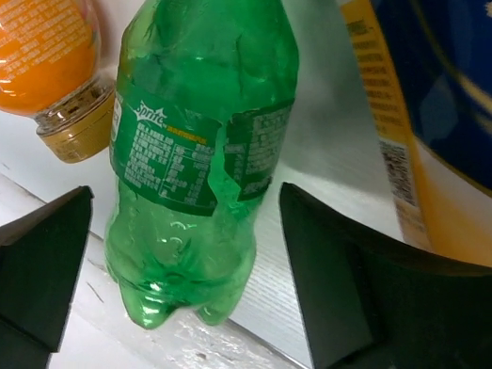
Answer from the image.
Taking the dark-blue-labelled bottle seen at <432, 58> as reference, the green bottle seen at <201, 152> appears on the left side in the photo.
The answer for where the dark-blue-labelled bottle seen at <432, 58> is vertically in the image relative to the green bottle seen at <201, 152> is up.
depth from camera, the dark-blue-labelled bottle seen at <432, 58> vs the green bottle seen at <201, 152>: closer
